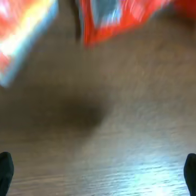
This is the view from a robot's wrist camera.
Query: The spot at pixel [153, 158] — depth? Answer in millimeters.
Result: 151
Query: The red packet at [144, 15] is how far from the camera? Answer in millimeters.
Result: 123
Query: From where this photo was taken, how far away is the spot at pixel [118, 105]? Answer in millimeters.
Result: 149
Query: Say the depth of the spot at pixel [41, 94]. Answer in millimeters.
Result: 138
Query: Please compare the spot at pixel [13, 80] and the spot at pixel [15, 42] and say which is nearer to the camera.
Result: spot at pixel [15, 42]
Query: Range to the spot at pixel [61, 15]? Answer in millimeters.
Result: 148
